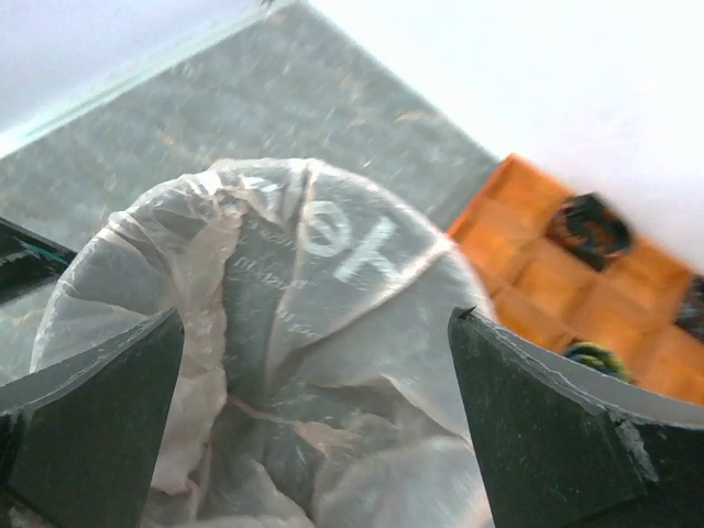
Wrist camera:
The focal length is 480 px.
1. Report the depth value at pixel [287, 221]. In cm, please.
30.0
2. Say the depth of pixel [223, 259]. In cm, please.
32.7
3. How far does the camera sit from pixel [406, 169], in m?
0.645
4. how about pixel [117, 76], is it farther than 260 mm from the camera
yes
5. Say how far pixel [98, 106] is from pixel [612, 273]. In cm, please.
70.4
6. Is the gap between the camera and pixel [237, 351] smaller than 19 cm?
no
